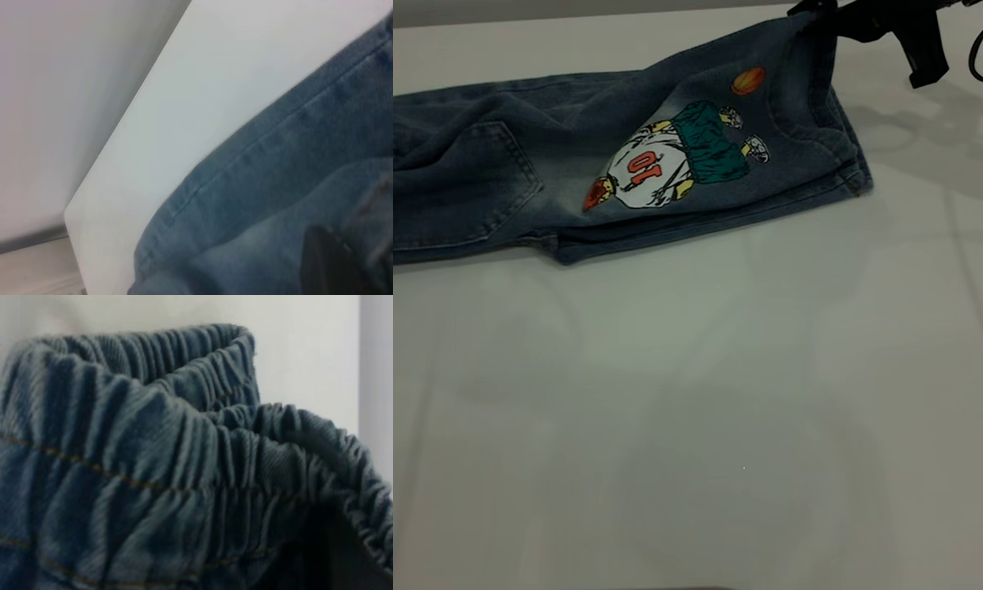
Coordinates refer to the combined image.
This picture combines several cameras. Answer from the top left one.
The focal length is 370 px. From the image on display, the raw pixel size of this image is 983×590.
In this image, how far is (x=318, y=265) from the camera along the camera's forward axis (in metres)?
0.104

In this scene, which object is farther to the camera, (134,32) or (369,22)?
(134,32)

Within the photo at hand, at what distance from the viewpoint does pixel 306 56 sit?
0.880 ft

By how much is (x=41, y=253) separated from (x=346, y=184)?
79.3 cm

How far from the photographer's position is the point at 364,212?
0.193 meters

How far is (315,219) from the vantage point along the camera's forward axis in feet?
0.690

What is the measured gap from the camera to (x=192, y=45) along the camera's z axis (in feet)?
1.223

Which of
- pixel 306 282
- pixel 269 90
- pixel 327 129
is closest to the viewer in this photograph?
pixel 306 282

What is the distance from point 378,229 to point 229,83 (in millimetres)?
189

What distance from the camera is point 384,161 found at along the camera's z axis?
0.188 metres

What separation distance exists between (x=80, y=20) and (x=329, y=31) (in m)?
0.235

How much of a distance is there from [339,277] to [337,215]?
0.388ft

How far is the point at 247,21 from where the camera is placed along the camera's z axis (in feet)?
0.996

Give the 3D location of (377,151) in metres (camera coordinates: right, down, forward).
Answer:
(0.096, 0.000, 0.196)

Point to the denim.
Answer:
(276, 185)

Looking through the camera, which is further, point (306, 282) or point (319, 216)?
point (319, 216)

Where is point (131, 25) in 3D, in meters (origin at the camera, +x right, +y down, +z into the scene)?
(-0.065, -0.133, 0.398)

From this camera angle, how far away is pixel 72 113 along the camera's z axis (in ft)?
1.604
